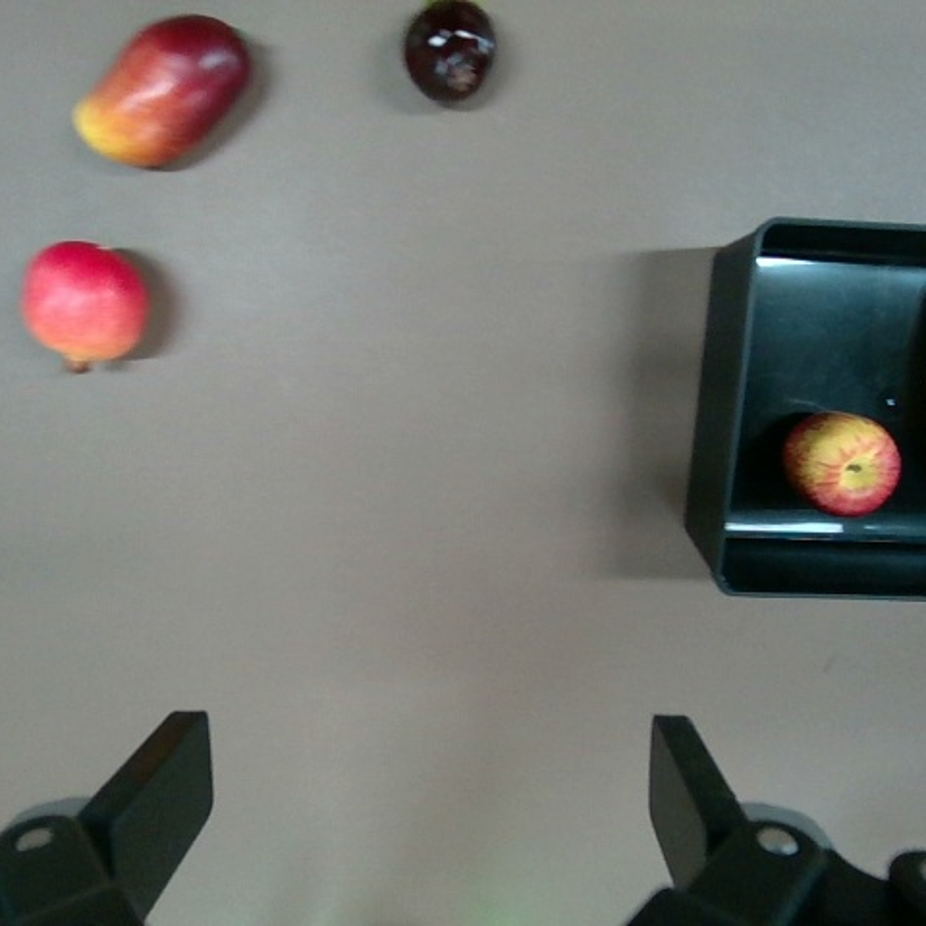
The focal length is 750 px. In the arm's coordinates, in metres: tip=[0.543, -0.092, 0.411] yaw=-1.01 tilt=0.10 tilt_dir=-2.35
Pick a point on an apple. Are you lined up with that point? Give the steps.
Apple: at (842, 458)
Where the gripper would land: (450, 451)
Offset right in the picture ≈ 0.271 m
Offset up in the picture ≈ -0.001 m
Picture right, in the arm's axes = (cos(yaw), sin(yaw)) = (cos(-1.01), sin(-1.01)) = (0.532, -0.847)
Picture up, in the arm's axes = (-sin(yaw), cos(yaw)) = (0.847, 0.532)
Move = offset right × picture right + offset up × picture up = 0.271 × (0.532, -0.847) + (-0.001) × (0.847, 0.532) = (0.143, -0.230) m
Goal = tip + move = (0.543, -0.092) + (0.143, -0.230) = (0.686, -0.322) m
Length of the move = √(0.143² + (-0.230)²) = 0.271 m
Lined up (within 0.02 m)? 0.271 ≥ 0.02, so no
